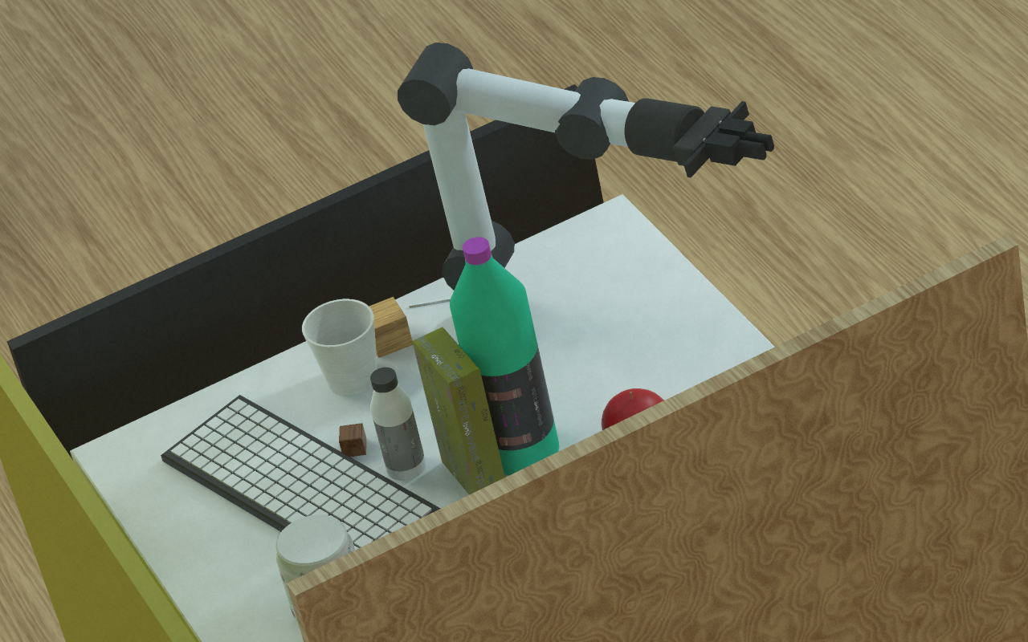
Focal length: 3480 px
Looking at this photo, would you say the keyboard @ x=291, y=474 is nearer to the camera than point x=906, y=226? yes
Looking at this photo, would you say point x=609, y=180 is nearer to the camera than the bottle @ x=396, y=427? no
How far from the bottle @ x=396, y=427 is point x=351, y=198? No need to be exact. I'd say 0.4 m.
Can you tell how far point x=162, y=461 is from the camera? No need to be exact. About 4.2 m.
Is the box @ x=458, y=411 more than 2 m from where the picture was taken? yes
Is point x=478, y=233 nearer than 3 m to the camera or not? no
